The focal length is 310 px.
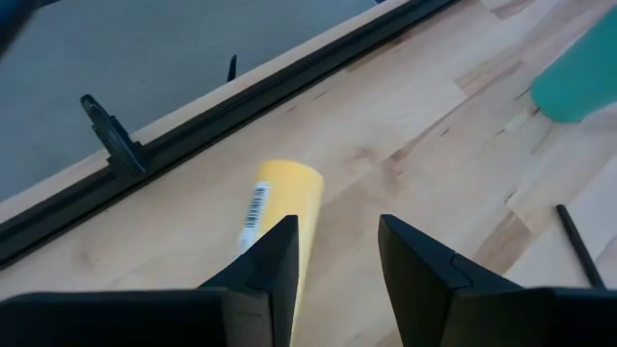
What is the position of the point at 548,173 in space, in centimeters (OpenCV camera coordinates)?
(22.1, -0.2, 28.8)

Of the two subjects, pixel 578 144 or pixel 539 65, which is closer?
pixel 578 144

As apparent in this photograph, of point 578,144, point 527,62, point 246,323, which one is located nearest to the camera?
point 246,323

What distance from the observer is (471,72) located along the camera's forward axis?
322mm

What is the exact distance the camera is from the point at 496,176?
0.921 feet

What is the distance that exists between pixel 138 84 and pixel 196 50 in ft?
0.92

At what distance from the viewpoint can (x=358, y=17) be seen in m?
0.32

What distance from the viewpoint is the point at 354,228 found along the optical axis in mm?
249

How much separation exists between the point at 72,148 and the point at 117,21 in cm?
61.7

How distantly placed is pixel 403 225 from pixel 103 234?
225 mm

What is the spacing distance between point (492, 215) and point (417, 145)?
0.285 feet

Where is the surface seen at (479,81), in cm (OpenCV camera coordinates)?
(17.4, -9.8, 31.9)

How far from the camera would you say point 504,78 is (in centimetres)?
32.5

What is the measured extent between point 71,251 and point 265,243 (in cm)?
20.9

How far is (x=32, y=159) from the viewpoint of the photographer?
1100 millimetres

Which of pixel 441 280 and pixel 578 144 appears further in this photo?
pixel 578 144

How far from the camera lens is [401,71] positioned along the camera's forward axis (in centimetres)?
31.2

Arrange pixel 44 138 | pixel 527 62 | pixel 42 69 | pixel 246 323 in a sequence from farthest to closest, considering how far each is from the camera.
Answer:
pixel 42 69 → pixel 44 138 → pixel 527 62 → pixel 246 323

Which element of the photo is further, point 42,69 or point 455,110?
point 42,69

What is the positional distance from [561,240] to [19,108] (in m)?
1.61

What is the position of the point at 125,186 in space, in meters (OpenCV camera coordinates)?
(-0.134, 0.007, 0.226)

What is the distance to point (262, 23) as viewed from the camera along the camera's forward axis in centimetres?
143.5

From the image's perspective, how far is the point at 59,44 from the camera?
1274 mm
